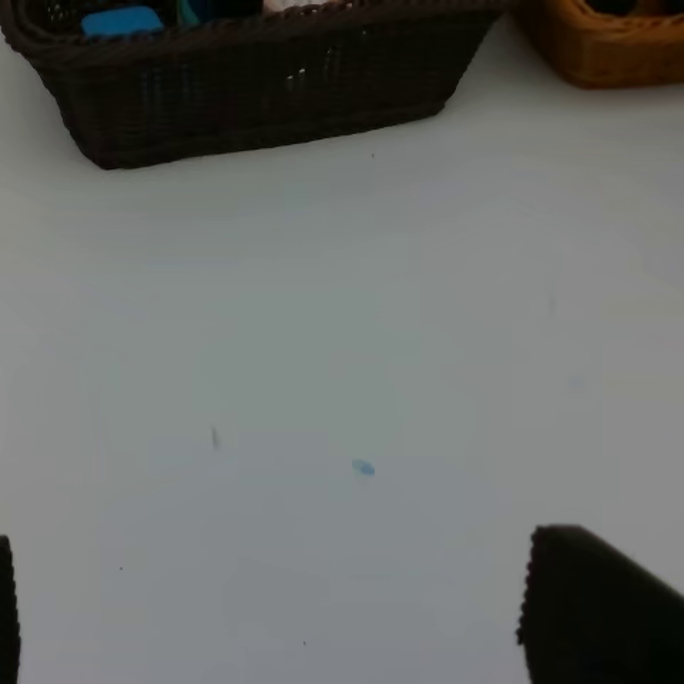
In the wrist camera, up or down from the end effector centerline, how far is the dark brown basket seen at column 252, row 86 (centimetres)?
1.8 up
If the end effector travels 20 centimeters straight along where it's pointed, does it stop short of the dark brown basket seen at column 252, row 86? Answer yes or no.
Yes
